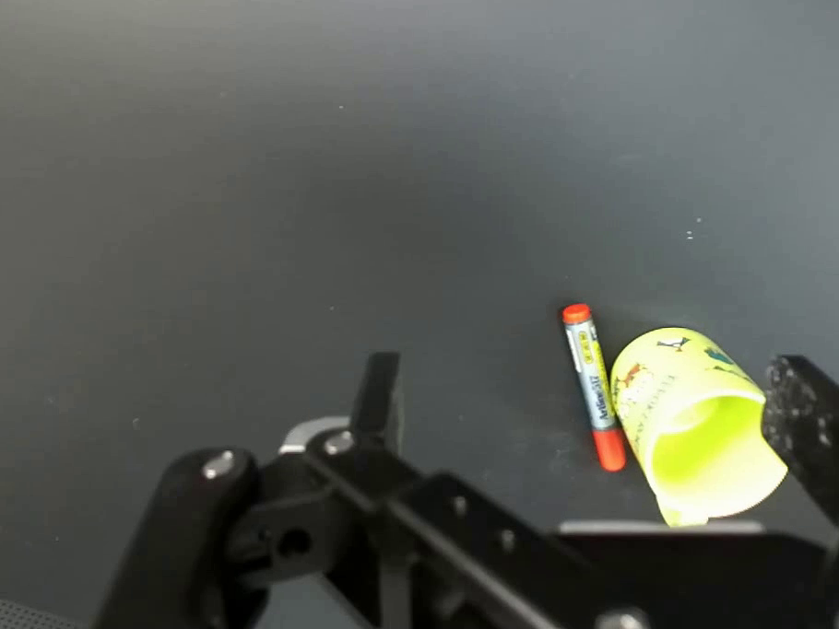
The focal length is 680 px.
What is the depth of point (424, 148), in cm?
42.1
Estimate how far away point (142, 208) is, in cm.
42.8
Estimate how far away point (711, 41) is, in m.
0.406
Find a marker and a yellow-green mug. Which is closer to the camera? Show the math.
Marker: at (578, 317), depth: about 44.5 cm
Yellow-green mug: at (689, 401), depth: about 38.1 cm
Depths: 38.1 < 44.5
Answer: yellow-green mug
